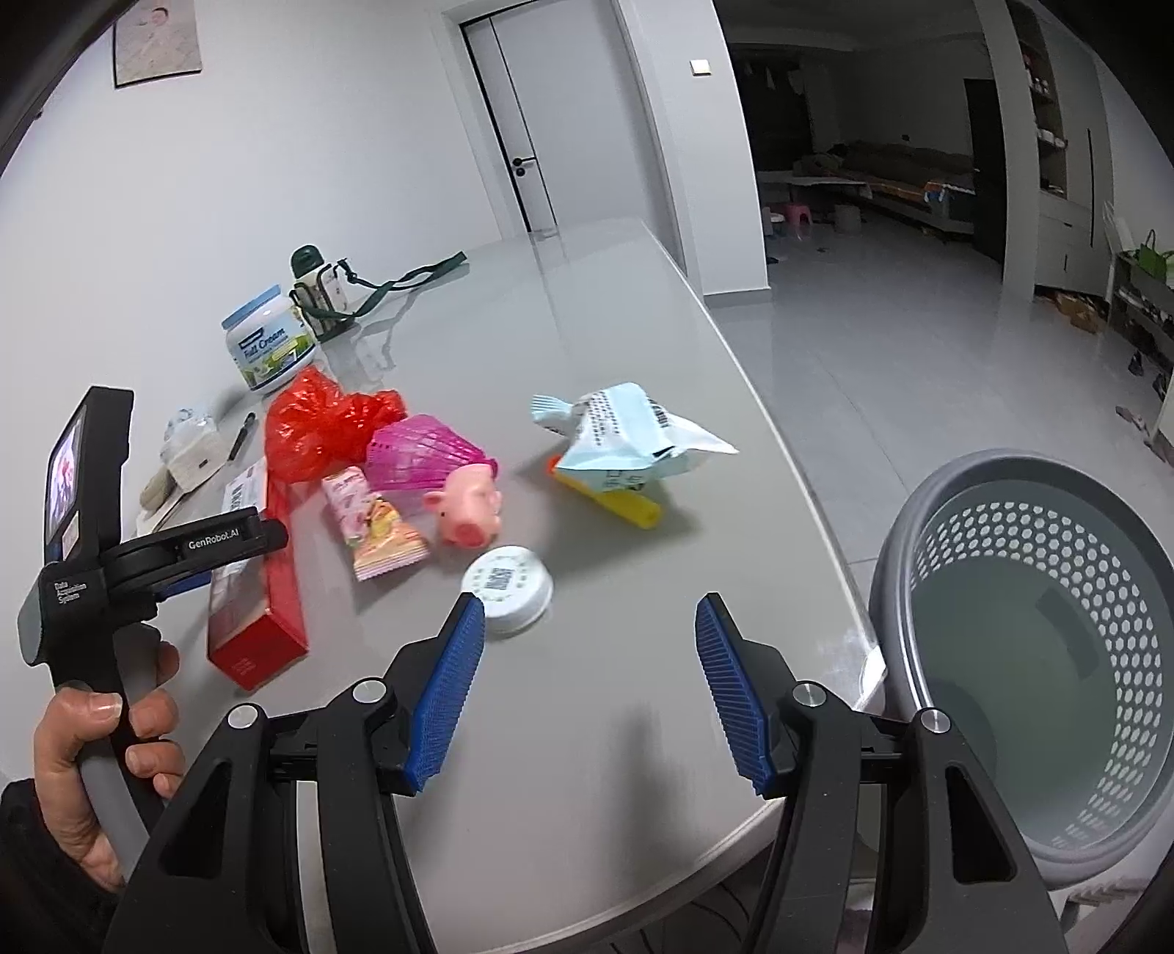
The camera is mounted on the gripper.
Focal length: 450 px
> Along the camera's axes, how far is it from the red plastic bag at (x=320, y=428) to the yellow foam dart at (x=629, y=505) in each of left/right, up/down and forward/back?
218 millimeters to the right, 55 millimeters down, 88 millimeters back
> From the yellow foam dart at (x=629, y=505) to the pink toy pig at (x=467, y=508): what is the 3D move in camera-relative left/right, up/down and forward/back?
74 millimeters to the left, 1 millimeter down, 2 millimeters back
> Is the pink toy pig too wide for a 20 millimeters grip?
yes
